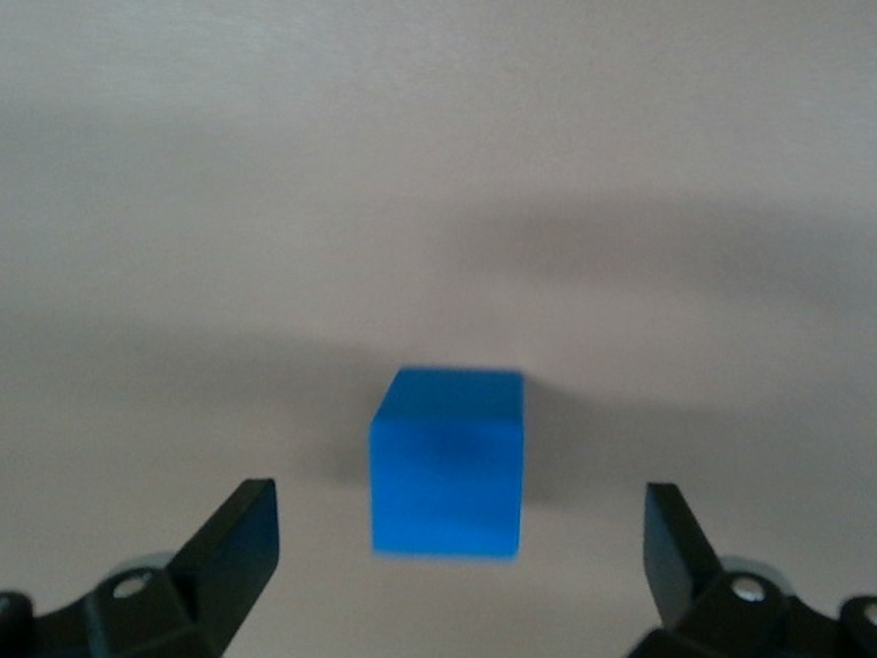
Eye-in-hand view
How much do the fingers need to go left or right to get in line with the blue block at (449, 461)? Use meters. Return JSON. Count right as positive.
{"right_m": -0.009}
